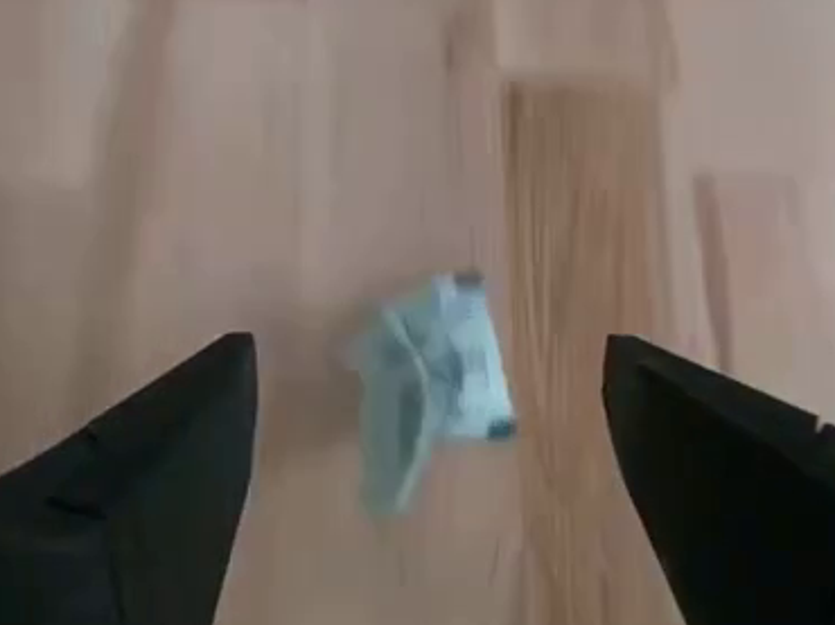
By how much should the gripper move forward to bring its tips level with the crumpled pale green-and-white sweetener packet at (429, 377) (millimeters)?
The along-axis distance from the fingertips to the crumpled pale green-and-white sweetener packet at (429, 377) works out to 34 mm.
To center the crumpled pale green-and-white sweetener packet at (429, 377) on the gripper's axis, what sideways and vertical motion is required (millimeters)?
The in-plane displacement from the gripper axis to the crumpled pale green-and-white sweetener packet at (429, 377) amounts to 1 mm right and 24 mm down.
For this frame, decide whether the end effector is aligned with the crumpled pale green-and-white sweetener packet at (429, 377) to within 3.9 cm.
yes
